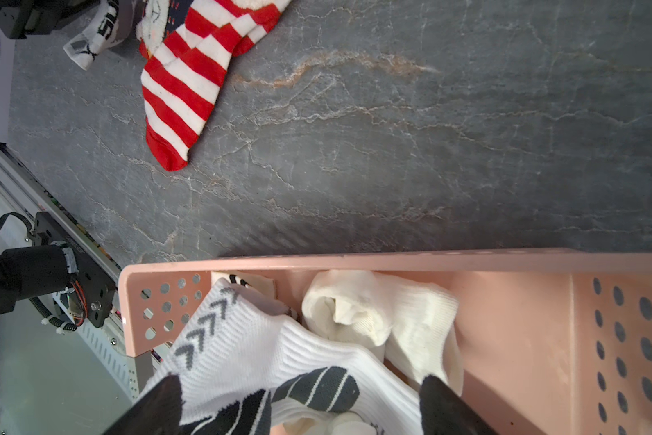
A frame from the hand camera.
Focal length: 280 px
remaining stroke from the jaw tips to the red-and-white striped sock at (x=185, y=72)	20.5 cm
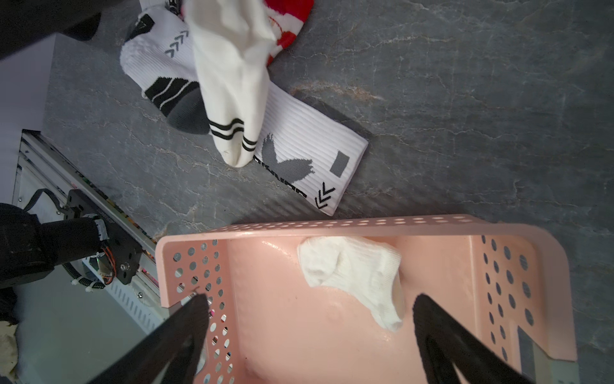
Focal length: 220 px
remaining stroke from the jaw tips to the pink basket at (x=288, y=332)	9.3 cm
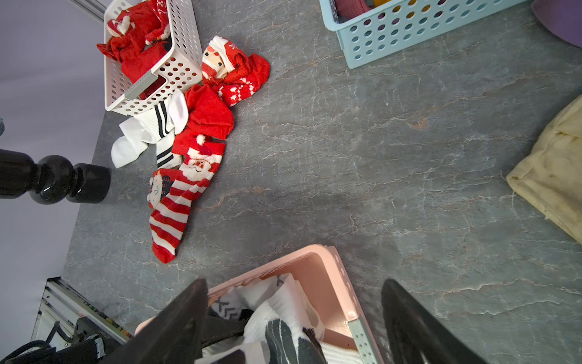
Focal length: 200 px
remaining stroke from the jaw tips to the red-and-white striped sock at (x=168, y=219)	23.3 cm
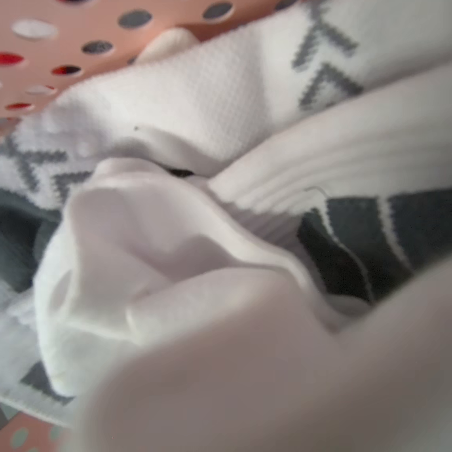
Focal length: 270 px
remaining stroke from the jaw tips to the sock at (x=183, y=111)	0.9 cm
